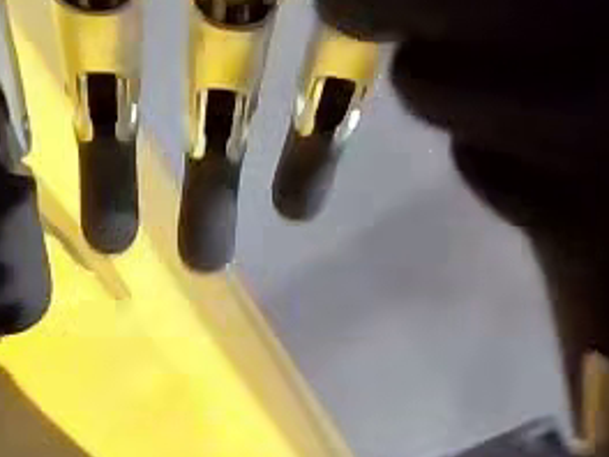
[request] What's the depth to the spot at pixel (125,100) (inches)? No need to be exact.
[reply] The depth of the spot at pixel (125,100) is 5 in.
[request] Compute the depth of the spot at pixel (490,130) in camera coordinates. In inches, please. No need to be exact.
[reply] Along the camera's viewing axis, the spot at pixel (490,130) is 3 in out.
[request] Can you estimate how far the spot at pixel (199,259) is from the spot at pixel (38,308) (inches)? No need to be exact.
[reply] The vector from the spot at pixel (38,308) to the spot at pixel (199,259) has a length of 2 in.
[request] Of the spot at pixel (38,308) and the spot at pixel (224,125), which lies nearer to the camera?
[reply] From the camera's viewpoint, the closer of the spot at pixel (38,308) and the spot at pixel (224,125) is the spot at pixel (38,308).
